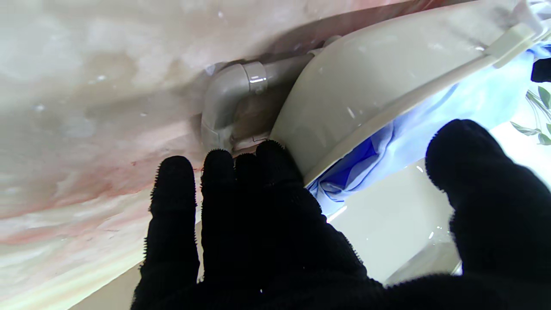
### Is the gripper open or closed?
It is open.

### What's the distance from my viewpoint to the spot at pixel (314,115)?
11.3 centimeters.

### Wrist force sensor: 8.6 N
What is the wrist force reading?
8.6 N

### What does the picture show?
A black robotic hand reaches toward a beige plastic container with blue fabric in it, beside a marbled surface.

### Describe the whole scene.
A black hand with spread fingers is in the foreground, in front of a beige plastic container with a tube-like handle. Light blue and dark blue fabric is visible in the container. A glossy marbled surface in cream and pink fills the left side, and a white surface with a green leaf pattern shows at the right.

